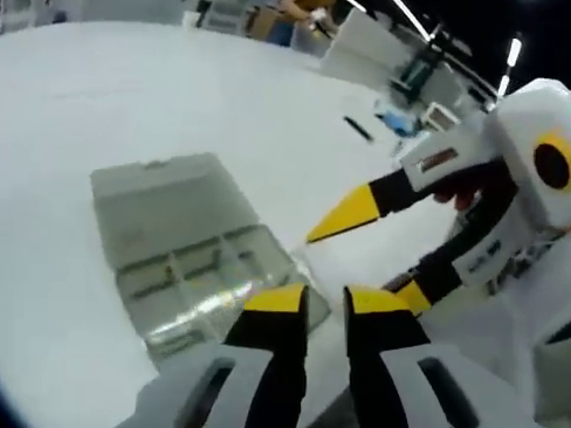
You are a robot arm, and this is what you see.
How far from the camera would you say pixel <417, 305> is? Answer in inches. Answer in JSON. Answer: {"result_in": 4.7}
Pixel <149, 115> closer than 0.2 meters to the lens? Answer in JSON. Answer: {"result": false}
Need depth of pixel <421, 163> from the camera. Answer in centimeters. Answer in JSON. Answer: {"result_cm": 12.2}
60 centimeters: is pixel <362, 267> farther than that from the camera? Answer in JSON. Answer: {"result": false}
